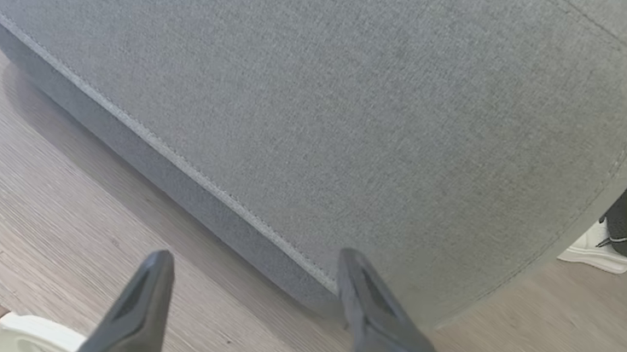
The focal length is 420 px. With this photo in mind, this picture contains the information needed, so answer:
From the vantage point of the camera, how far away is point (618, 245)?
0.711 metres

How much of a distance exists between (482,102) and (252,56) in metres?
0.130

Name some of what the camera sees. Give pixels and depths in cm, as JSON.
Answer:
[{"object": "white shoe", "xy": [595, 245], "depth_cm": 72.5}]

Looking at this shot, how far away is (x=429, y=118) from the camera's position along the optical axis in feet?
0.754

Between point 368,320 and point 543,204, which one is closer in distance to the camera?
point 368,320

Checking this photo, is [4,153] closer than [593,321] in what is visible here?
Yes

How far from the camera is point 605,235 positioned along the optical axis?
71.6 cm

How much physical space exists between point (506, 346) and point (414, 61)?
0.455 metres

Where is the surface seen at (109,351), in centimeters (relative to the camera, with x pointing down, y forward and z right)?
(3.1, 6.8, -3.6)

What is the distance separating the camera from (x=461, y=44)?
0.215 metres

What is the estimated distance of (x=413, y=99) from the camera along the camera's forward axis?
229 millimetres

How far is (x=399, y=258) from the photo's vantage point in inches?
10.86

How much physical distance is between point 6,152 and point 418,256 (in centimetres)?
39.8

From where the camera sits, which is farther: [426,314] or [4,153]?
[4,153]

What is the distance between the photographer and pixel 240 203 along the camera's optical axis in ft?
1.026

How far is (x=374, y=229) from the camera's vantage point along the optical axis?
27.1 cm

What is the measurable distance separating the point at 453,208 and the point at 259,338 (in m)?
0.232

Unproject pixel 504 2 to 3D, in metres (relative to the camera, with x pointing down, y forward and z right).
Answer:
(-0.080, 0.209, 0.088)
